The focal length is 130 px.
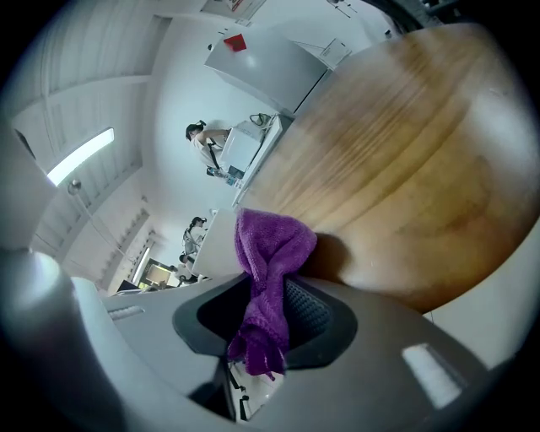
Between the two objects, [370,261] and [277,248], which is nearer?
[370,261]

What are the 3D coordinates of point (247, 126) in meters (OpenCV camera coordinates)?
(-0.197, -0.802, 1.021)

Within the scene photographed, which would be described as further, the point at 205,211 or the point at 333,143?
the point at 205,211

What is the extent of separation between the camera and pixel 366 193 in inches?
3.72

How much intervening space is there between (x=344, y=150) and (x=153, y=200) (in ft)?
13.729

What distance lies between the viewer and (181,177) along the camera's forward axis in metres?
2.261

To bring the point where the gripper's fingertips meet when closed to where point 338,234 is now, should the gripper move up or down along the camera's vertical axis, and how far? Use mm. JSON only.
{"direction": "up", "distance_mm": 34}

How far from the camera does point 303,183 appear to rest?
197 mm

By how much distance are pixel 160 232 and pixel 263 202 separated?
542.6 cm

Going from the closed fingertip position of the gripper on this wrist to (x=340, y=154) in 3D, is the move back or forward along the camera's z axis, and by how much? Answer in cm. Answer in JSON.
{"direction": "forward", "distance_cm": 3.7}

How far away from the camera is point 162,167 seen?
209.6 centimetres

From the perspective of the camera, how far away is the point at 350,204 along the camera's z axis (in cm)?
10.6

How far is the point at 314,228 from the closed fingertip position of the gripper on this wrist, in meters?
0.075

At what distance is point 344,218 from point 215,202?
2865 mm

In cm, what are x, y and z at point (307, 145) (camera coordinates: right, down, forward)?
(8.1, -14.4, 24.4)

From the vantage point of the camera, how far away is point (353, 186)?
0.110m

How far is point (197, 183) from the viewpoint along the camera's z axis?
92.67 inches

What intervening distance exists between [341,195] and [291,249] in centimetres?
7.6

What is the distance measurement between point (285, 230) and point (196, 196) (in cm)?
299.7

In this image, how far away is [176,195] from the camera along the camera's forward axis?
259.4 cm

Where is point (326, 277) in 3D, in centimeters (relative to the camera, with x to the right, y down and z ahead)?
(4.9, 5.5, 9.8)

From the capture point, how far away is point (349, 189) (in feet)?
0.371

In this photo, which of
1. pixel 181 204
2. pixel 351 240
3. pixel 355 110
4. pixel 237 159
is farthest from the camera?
pixel 181 204

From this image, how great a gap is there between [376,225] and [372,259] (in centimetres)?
2.5

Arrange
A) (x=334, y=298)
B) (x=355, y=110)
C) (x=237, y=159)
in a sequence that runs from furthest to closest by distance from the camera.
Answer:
(x=237, y=159)
(x=355, y=110)
(x=334, y=298)

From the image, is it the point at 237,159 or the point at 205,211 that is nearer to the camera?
the point at 237,159

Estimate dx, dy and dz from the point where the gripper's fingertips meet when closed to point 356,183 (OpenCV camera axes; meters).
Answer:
(0.092, -0.083, 0.002)
